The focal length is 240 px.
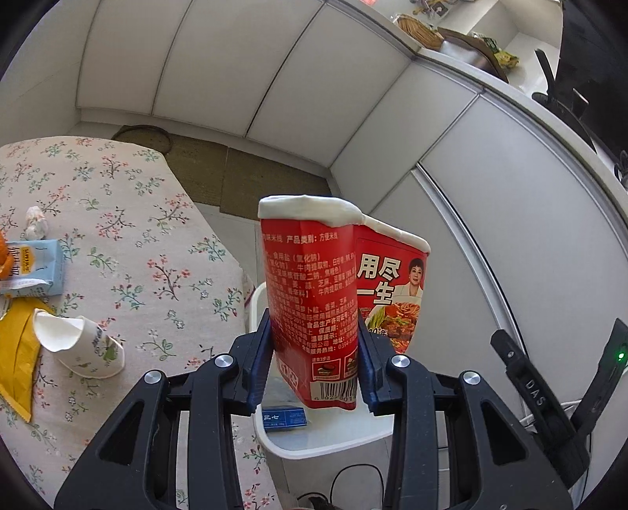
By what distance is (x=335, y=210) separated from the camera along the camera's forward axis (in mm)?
76

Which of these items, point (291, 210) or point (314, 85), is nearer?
point (291, 210)

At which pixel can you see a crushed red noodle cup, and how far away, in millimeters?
[314, 294], 78 millimeters

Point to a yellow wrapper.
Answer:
[18, 353]

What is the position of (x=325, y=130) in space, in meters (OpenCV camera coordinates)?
(0.048, -0.509, 0.880)

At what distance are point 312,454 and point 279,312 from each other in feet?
0.705

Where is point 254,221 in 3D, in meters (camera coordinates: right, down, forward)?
(-0.185, -0.111, 0.732)

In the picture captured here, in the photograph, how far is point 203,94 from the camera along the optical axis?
64.7cm

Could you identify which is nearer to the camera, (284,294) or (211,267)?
(284,294)

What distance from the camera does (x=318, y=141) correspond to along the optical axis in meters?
0.919

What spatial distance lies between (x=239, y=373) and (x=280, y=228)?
0.051 m

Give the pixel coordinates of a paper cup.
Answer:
(79,345)

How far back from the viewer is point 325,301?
79mm

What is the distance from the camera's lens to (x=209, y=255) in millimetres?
288

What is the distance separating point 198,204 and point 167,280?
1.593 ft

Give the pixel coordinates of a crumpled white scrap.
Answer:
[36, 224]

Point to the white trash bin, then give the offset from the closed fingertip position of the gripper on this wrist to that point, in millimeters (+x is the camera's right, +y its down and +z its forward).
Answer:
(322, 447), offset (10, 181, 80)

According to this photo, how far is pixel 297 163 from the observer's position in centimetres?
100.8

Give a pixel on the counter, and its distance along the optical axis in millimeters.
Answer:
(130,243), 227 millimeters

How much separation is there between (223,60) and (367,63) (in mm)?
503

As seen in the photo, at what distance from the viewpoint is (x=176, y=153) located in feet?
2.336

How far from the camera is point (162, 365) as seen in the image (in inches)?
7.09

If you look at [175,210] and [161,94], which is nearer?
[175,210]
